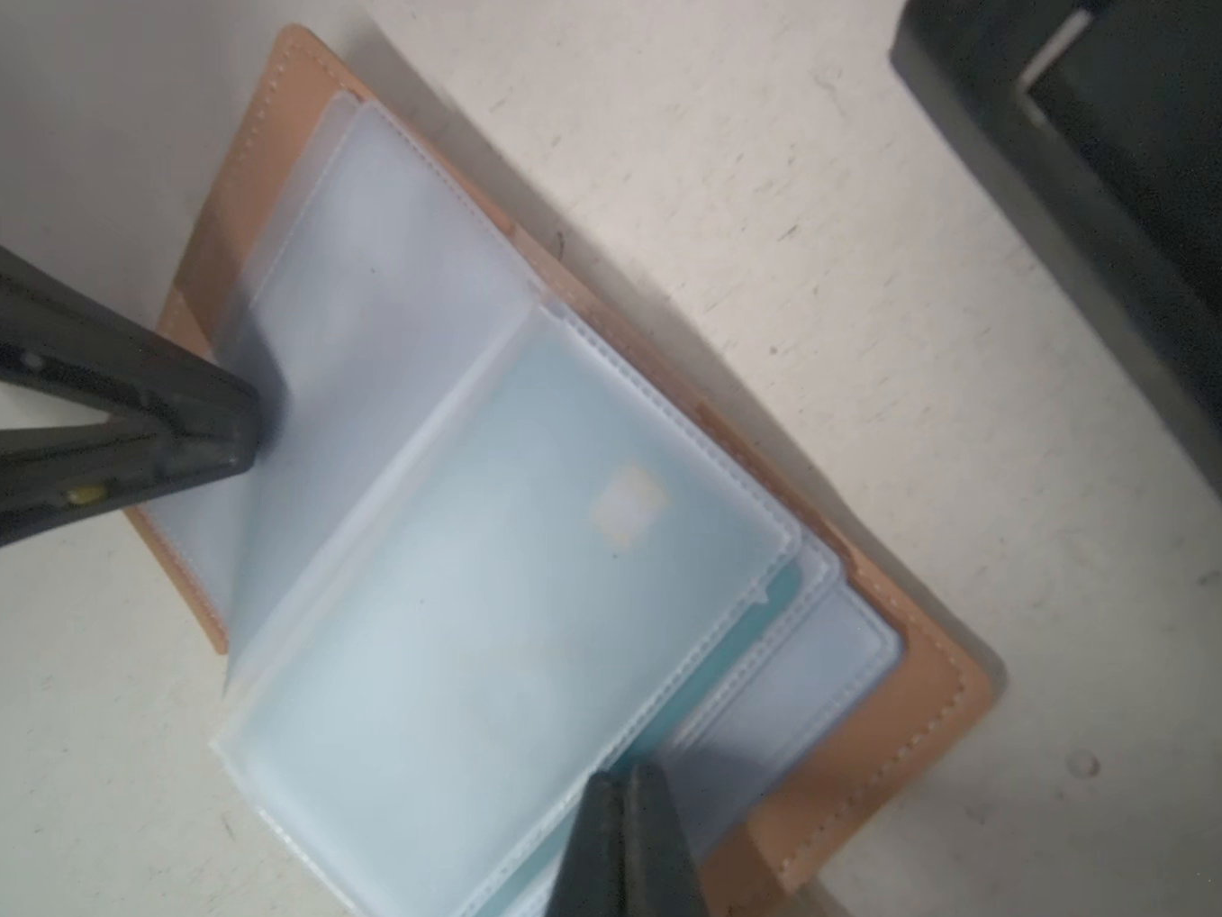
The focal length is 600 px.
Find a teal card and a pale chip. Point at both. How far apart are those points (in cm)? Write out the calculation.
Teal card: at (505, 572), depth ~ 9.9 cm
Pale chip: at (632, 504), depth ~ 9.3 cm
Offset in the image plane ~ 2.3 cm
Depth offset = 9.9 - 9.3 = 0.6 cm
Distance = sqrt(offset in the image plane**2 + depth offset**2) = sqrt(2.3**2 + 0.6**2) = 2.4 cm
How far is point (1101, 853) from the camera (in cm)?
8.2
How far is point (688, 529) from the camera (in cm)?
9.1
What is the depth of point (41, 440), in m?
0.11
